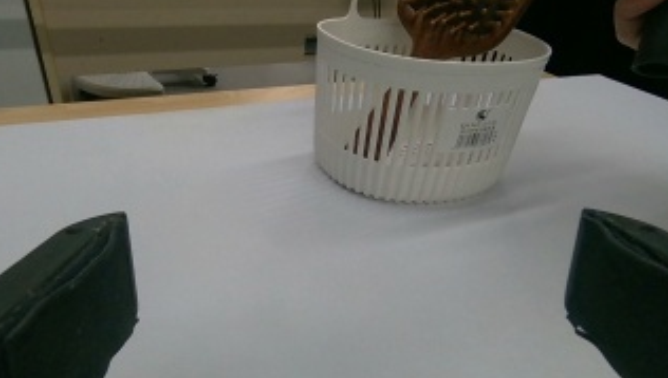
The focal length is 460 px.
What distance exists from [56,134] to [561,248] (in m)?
0.38

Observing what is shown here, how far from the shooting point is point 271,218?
0.29m

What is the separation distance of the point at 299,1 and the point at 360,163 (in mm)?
1318

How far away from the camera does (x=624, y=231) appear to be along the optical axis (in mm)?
78

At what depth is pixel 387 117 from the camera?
28.8cm

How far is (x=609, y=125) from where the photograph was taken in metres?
0.49

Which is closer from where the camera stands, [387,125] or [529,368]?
[529,368]

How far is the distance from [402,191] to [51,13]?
4.171ft

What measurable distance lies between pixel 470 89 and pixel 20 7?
1284mm

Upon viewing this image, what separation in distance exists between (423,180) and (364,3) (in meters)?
1.40

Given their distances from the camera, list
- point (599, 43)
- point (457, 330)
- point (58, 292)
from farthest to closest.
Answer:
point (599, 43) → point (457, 330) → point (58, 292)

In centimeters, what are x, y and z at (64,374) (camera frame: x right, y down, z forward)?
(-4.0, 2.8, 6.5)

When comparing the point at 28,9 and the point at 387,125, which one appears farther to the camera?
the point at 28,9

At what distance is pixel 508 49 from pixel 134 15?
1.22 meters

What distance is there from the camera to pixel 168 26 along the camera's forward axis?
4.407 feet

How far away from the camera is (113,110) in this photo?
454 millimetres

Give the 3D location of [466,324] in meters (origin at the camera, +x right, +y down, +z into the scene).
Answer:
(0.065, 0.067, 0.231)

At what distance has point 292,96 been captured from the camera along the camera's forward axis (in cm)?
53.2

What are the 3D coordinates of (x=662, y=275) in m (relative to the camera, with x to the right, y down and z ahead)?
(0.048, 0.013, 0.070)

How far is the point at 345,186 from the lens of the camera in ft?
1.09

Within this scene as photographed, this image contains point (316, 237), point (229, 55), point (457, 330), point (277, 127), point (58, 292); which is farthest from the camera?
point (229, 55)

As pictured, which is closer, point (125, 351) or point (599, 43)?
point (125, 351)

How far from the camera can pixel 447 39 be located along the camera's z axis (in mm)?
315
